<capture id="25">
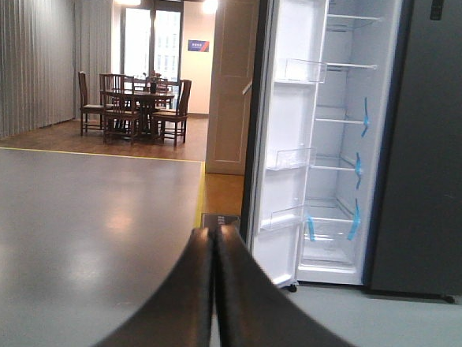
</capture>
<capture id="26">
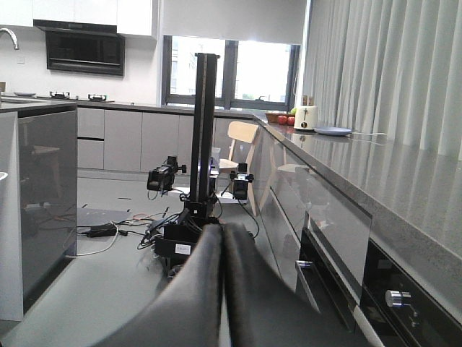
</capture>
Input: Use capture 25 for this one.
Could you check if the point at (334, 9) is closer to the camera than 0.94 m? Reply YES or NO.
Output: NO.
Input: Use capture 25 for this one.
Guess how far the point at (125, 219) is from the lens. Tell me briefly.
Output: About 2.77 m.
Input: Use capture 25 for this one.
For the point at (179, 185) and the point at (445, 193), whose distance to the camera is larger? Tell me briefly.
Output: the point at (179, 185)
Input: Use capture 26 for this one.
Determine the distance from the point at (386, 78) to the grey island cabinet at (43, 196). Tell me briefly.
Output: Around 1.85 m, point to point.
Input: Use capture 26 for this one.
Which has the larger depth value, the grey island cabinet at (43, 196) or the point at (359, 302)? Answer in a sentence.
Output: The farther one is the grey island cabinet at (43, 196).
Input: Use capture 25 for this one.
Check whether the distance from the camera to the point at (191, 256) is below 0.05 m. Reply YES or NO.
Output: NO.
